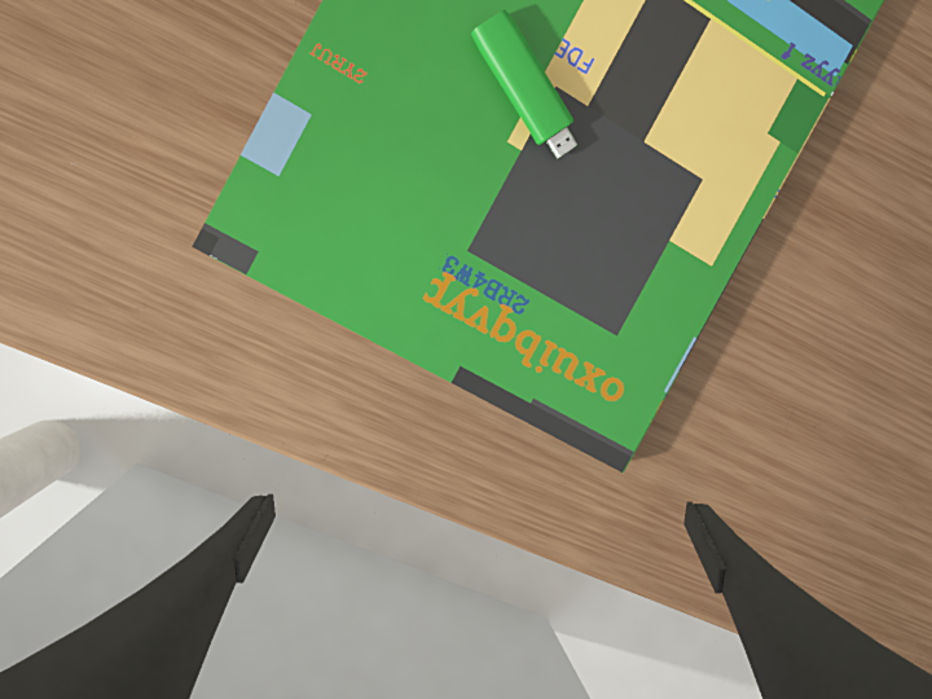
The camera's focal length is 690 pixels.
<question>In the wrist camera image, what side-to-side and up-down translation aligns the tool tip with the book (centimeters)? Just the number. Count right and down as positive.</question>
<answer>+1.0, -2.7</answer>
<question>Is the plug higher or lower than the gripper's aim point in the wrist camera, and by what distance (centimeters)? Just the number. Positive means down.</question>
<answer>-7.3</answer>
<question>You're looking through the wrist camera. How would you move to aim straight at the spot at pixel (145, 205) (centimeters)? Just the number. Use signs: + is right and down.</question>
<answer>-11.0, -3.5</answer>
